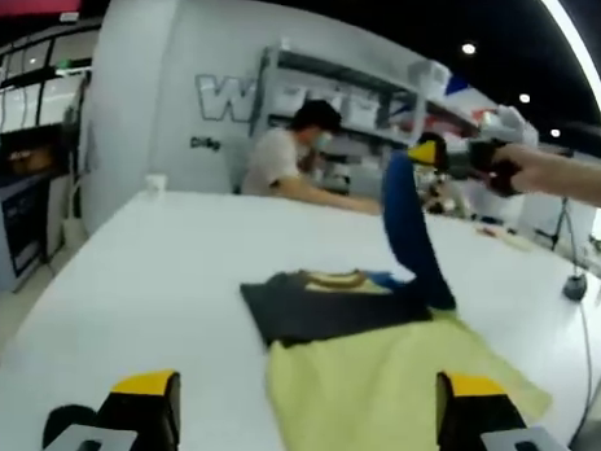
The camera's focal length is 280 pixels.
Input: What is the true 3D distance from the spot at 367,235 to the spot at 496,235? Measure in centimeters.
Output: approx 103.5 centimeters
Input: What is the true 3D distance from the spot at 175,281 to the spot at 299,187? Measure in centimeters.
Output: approx 83.5 centimeters
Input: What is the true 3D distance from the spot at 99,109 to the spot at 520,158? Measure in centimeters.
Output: approx 272.8 centimeters
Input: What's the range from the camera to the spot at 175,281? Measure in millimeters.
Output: 418 millimeters, roughly.
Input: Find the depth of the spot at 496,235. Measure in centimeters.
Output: 130.5 centimeters from the camera.
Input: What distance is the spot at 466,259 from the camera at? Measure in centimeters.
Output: Around 77.9 centimeters.
